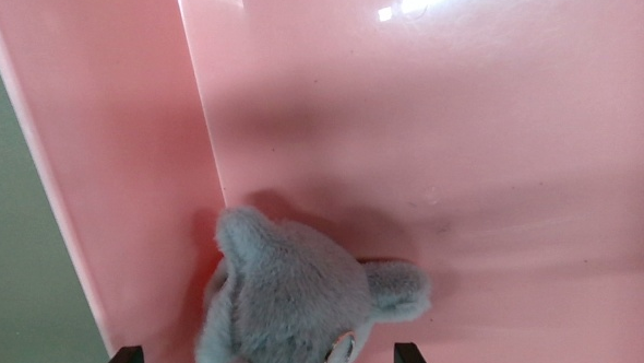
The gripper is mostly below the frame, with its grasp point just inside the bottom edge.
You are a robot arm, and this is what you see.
**What's the left-right and up-down distance between where the gripper is pointing and the grey plush toy?**
Right by 0.9 centimeters and up by 1.3 centimeters.

**how far till the fingertips are even with the grey plush toy**
~1.2 centimeters.

